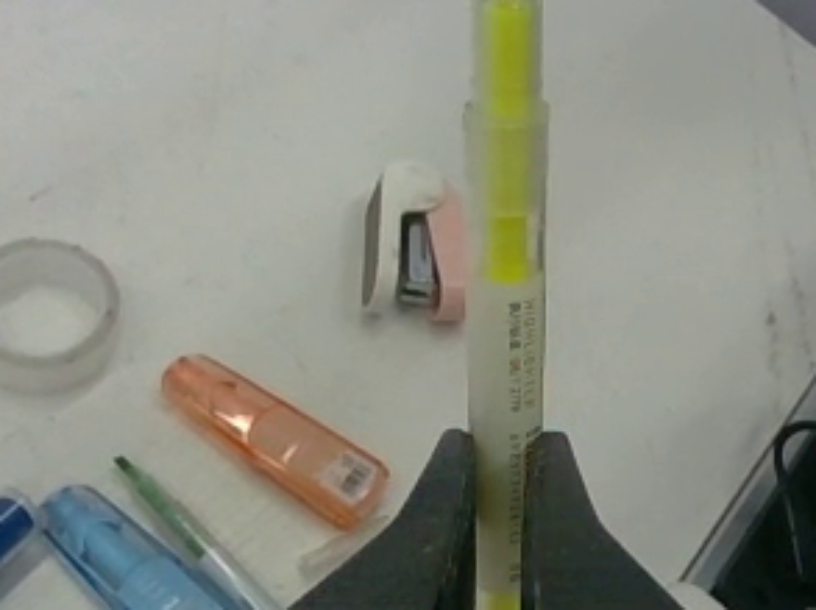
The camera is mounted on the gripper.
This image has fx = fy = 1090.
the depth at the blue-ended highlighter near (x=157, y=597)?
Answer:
around 13 inches
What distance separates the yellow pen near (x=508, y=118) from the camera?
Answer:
around 5 inches
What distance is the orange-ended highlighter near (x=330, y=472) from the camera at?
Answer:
around 15 inches
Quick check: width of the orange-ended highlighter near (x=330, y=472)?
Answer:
around 1 inch
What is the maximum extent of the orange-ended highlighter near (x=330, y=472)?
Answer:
around 3 inches
